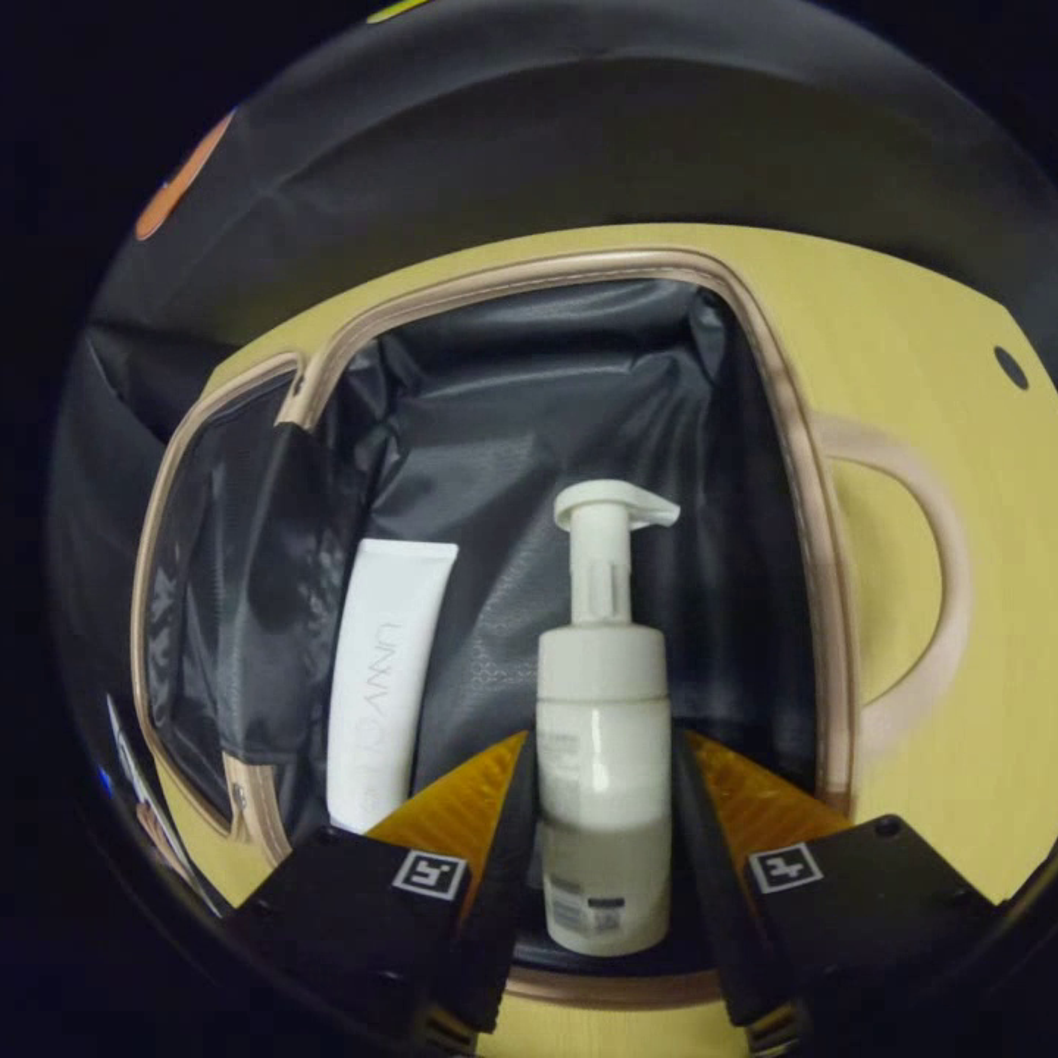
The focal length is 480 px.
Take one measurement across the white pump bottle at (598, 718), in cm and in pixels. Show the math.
Real size: about 3.6 cm
Opposite edges: (535, 717), (670, 720)
Size in pixels = sqrt((670 - 535)^2 + (720 - 717)^2) = 135 px
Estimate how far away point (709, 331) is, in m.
0.231
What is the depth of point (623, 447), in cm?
25.4
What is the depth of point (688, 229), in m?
0.348
